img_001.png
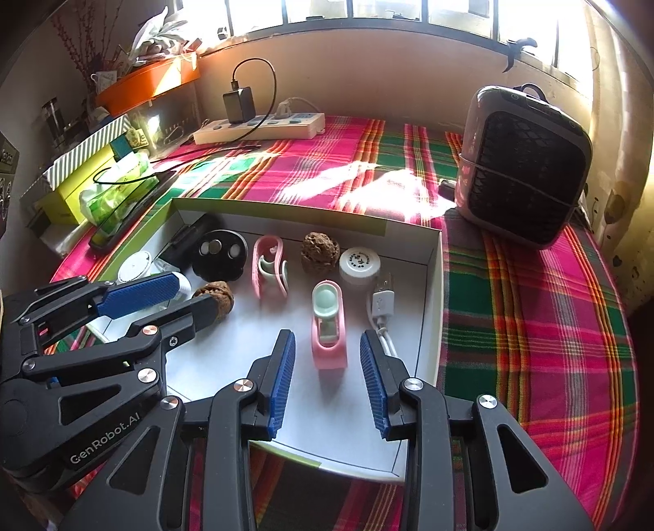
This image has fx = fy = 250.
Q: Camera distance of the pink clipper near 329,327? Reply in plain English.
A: It's roughly 13.1 centimetres from the lens.
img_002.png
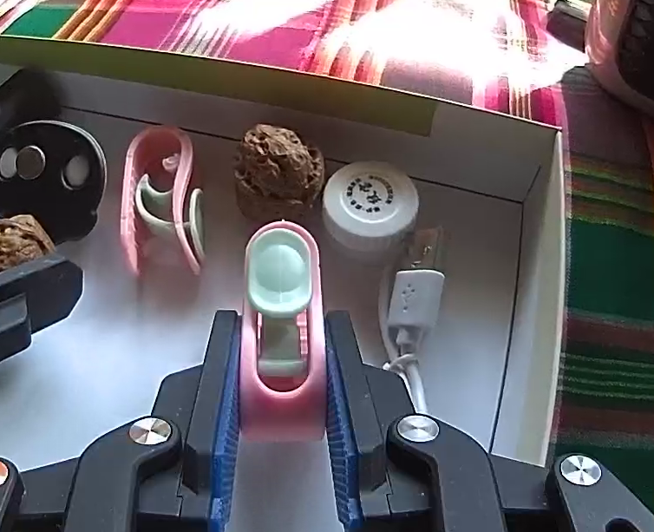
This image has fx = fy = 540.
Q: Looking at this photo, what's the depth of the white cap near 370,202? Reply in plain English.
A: Somewhere near 14.4 centimetres.
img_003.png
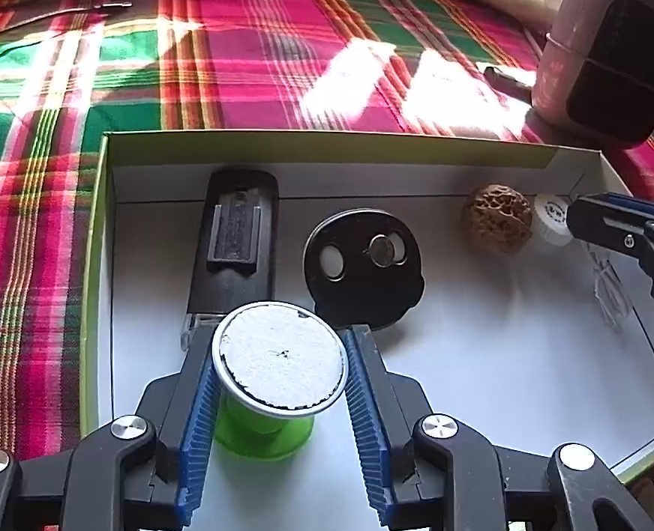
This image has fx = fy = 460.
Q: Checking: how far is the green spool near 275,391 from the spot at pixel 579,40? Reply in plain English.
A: Around 27.5 centimetres, point to point.
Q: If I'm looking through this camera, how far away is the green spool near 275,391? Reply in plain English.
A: That's 10.3 centimetres.
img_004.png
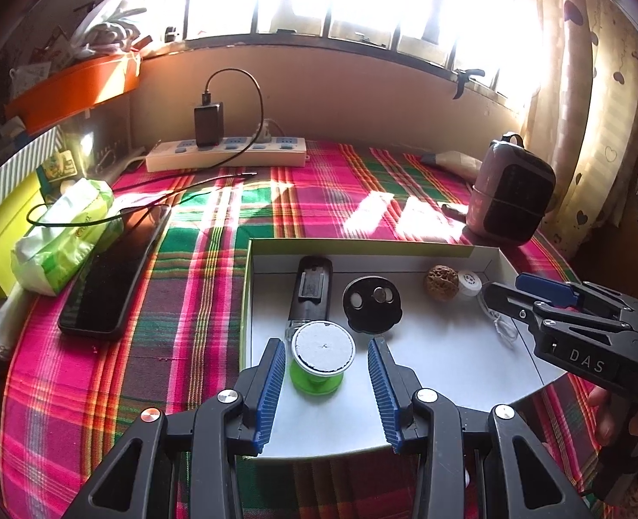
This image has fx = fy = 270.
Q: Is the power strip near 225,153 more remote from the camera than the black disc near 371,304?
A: yes
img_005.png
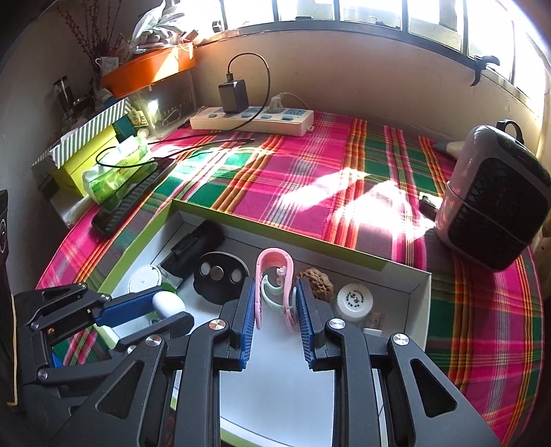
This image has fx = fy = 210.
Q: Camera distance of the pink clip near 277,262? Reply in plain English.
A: I'd estimate 12.9 centimetres.
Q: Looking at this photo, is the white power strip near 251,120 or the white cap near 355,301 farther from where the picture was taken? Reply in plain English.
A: The white power strip sits farther back.
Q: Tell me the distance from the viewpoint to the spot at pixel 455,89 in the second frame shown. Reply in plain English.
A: Close to 19.7 centimetres.
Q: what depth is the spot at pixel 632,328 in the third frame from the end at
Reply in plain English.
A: It's roughly 19.5 centimetres from the lens.
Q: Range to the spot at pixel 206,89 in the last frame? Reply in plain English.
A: The camera is 47.8 centimetres from the spot at pixel 206,89 in the last frame.
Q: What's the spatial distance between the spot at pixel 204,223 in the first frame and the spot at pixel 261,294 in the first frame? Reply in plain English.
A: That's roughly 8.8 centimetres.
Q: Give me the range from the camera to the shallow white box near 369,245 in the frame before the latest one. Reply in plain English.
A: 20.7 centimetres, roughly.
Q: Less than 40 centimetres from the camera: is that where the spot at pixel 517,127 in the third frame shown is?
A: yes
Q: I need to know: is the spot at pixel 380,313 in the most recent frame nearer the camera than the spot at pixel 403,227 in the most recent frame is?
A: yes
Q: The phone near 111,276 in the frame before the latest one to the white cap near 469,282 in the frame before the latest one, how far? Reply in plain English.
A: Somewhere around 31.7 centimetres.
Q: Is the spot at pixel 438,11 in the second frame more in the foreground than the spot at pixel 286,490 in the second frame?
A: no
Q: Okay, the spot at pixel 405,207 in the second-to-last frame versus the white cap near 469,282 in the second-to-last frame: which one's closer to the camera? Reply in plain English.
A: Looks like the white cap near 469,282 in the second-to-last frame.
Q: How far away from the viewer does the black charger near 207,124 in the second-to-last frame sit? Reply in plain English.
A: Close to 33.5 centimetres.
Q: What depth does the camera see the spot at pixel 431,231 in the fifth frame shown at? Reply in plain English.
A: Somewhere near 18.4 centimetres.
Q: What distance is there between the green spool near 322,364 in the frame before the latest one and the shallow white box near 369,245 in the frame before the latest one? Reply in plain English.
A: Straight line: 11.0 centimetres.
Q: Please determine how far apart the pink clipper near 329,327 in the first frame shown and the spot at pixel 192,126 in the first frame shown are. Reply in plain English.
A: It comes to 63.1 centimetres.
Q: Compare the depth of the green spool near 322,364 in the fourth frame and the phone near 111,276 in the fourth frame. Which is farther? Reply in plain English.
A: The phone is further.
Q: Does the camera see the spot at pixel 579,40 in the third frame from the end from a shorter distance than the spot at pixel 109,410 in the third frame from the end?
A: no
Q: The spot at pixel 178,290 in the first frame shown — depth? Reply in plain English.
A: Around 14.7 centimetres.
